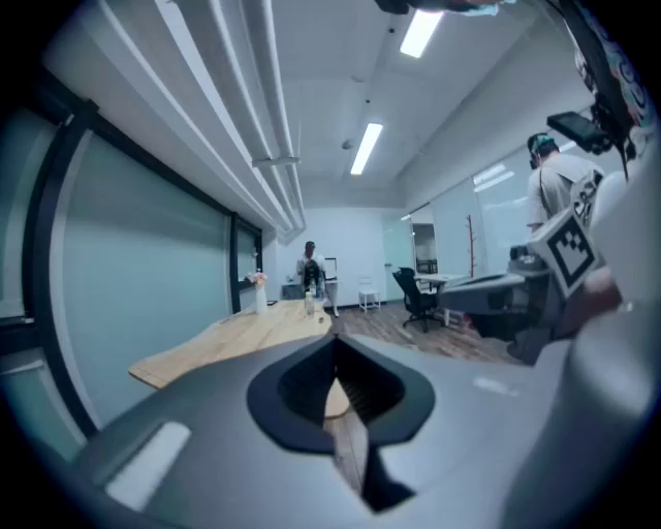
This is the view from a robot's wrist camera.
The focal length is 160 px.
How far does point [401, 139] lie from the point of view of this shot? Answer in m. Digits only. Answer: 2.889
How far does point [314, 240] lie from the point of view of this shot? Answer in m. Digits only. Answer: 4.410
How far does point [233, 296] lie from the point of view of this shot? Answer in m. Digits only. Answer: 1.817
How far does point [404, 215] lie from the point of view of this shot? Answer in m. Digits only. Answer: 4.823
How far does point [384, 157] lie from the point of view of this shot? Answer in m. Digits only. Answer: 3.587
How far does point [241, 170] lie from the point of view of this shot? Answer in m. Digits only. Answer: 1.342
